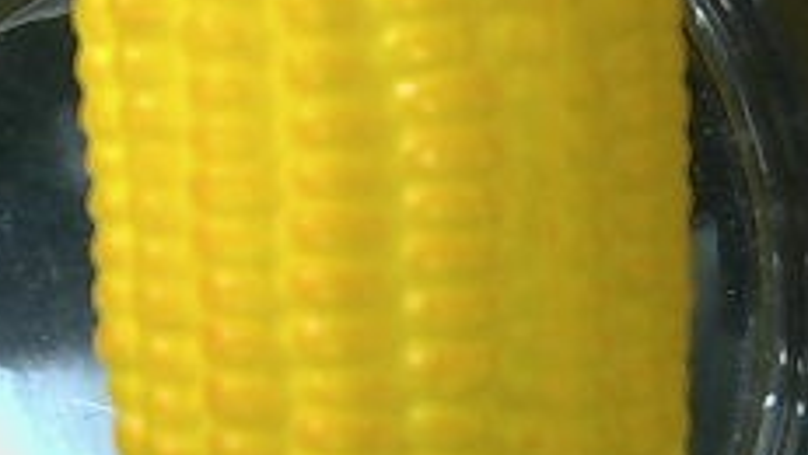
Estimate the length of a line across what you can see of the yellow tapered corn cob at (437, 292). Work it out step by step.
Actual size ~ 4.8 cm
Opposite edges: (100, 314), (687, 276)
Apparent size = sqrt((687 - 100)**2 + (314 - 276)**2) = 588 px
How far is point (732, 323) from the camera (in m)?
0.269
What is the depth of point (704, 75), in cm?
26.7
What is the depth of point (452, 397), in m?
0.120
